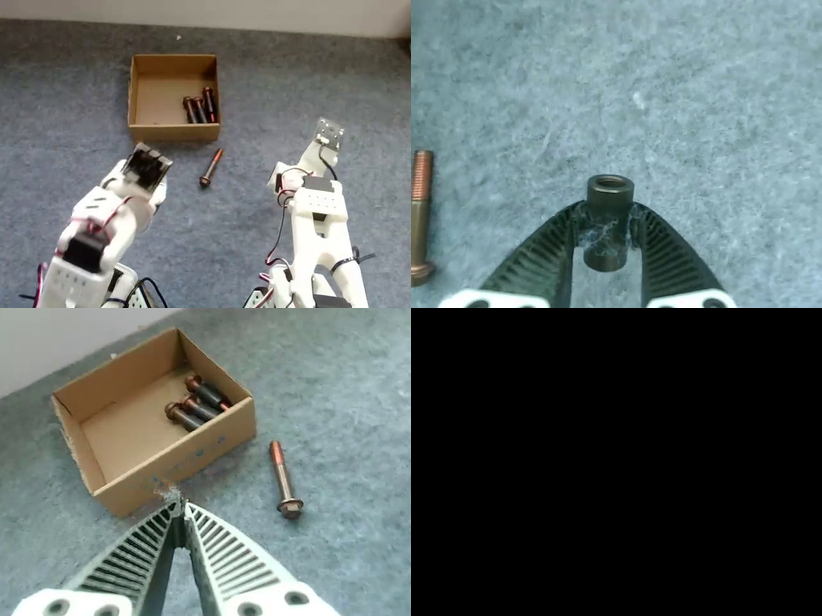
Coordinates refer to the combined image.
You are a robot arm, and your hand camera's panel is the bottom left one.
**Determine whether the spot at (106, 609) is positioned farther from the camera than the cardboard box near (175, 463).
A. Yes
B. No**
B

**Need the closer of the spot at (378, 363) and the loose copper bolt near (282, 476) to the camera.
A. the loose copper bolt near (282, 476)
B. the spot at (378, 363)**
A

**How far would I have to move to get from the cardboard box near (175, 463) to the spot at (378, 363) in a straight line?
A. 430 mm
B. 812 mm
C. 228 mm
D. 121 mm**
C

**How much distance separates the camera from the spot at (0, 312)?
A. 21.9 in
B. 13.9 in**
B

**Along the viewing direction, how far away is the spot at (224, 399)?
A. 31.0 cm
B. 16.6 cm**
A

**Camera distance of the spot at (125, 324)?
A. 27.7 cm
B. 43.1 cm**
B

